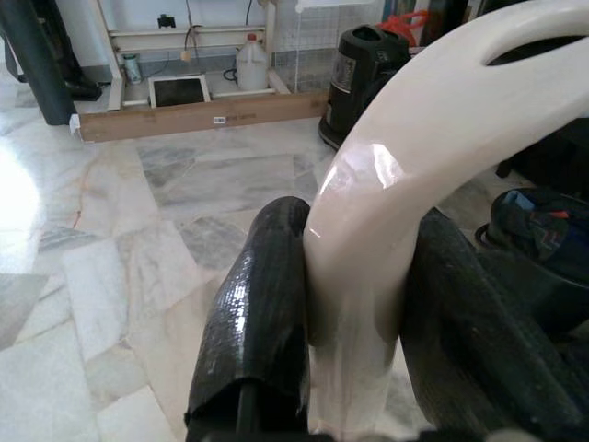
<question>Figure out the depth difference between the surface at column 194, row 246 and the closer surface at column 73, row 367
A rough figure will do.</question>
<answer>26 cm</answer>
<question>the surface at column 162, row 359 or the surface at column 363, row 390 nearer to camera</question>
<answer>The surface at column 363, row 390</answer>
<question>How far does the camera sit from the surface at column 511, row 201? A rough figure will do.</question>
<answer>86 cm</answer>
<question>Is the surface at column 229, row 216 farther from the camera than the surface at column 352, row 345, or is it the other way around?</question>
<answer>The surface at column 229, row 216</answer>
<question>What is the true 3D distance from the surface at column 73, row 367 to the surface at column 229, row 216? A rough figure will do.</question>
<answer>55 cm</answer>
